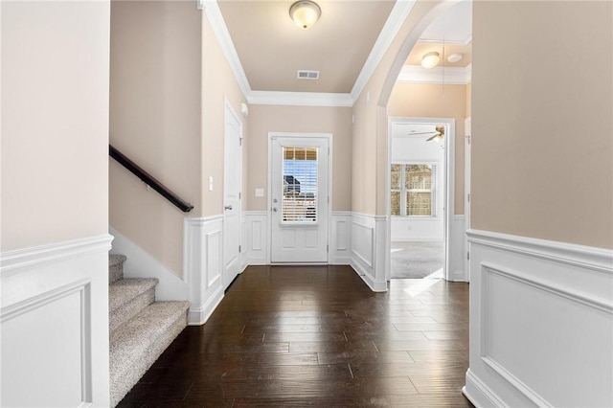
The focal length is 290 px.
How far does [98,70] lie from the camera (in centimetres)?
114

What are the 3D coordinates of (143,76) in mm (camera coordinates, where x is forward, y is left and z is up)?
(2369, 1324, 1037)

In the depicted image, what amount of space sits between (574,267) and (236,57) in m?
3.56

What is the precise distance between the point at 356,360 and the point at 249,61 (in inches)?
133

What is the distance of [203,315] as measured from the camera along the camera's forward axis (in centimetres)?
245

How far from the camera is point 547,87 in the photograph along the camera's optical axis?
3.53 ft

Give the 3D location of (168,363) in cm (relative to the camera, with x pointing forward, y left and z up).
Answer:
(183, 87, -100)

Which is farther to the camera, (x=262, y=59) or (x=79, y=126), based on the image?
(x=262, y=59)

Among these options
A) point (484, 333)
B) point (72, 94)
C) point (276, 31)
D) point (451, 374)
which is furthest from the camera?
point (276, 31)

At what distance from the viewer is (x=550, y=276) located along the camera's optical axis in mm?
1069

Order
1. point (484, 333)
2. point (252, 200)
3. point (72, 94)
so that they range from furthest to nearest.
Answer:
point (252, 200) → point (484, 333) → point (72, 94)

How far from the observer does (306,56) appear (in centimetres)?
343

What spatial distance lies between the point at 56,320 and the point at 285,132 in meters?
3.97

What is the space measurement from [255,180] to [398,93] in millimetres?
2416

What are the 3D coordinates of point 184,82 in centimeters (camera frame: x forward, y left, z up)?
(239, 100, 99)

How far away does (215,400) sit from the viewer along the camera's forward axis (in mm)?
1495

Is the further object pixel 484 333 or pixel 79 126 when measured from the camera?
pixel 484 333

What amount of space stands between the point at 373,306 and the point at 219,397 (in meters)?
1.71

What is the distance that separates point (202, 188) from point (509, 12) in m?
2.20

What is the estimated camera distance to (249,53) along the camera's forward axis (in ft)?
11.0

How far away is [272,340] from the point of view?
2129 mm

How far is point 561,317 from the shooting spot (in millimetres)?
1026
